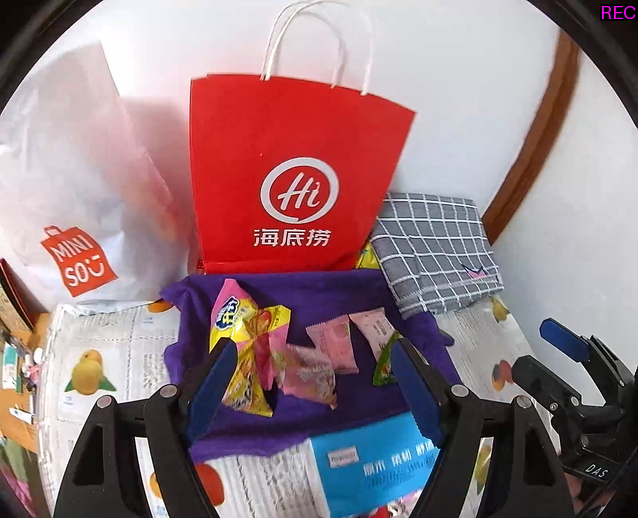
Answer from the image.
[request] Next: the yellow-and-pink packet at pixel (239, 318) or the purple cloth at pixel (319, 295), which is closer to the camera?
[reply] the yellow-and-pink packet
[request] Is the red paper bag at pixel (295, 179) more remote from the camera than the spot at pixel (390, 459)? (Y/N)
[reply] Y
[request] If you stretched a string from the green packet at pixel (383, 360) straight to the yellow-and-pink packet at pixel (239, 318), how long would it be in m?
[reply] roughly 0.179 m
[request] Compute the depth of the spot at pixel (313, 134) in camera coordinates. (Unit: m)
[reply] roughly 0.205 m
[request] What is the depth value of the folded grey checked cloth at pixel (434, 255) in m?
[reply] roughly 0.400 m
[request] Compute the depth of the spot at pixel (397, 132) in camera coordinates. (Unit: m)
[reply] roughly 0.222 m
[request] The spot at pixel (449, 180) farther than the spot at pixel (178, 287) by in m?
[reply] roughly 0.169 m
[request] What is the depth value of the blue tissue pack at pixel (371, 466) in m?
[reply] roughly 0.163 m
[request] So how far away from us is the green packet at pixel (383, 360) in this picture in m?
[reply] roughly 0.283 m
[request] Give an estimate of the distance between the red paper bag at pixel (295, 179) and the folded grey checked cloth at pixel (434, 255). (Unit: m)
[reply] roughly 0.292 m
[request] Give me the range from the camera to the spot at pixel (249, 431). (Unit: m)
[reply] roughly 0.206 m
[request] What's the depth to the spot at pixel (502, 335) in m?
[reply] roughly 0.381 m
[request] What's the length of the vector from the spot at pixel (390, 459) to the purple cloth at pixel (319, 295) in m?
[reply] roughly 0.236 m
